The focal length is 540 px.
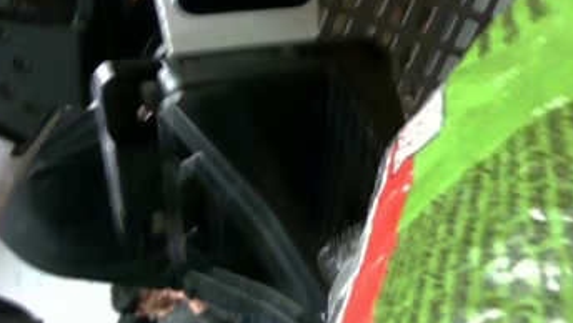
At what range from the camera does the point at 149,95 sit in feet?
0.558

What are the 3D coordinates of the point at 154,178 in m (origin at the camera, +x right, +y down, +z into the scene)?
(-0.043, 0.006, 0.187)

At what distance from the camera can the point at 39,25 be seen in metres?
0.226

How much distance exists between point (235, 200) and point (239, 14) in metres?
0.058

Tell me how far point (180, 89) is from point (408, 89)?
369 mm

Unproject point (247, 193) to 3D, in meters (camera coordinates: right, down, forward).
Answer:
(-0.009, 0.008, 0.138)

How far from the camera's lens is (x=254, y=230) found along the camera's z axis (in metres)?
0.135

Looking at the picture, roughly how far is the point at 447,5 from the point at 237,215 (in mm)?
386

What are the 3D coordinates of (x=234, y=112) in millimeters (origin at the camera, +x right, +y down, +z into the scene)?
(-14, -14, 154)

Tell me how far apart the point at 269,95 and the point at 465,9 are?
0.364m

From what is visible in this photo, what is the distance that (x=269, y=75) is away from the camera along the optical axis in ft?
0.530

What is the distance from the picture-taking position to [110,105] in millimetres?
170

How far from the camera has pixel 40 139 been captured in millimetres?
259

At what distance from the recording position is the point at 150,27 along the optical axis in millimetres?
243

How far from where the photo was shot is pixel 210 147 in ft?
0.471

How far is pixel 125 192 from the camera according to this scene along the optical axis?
0.611 feet
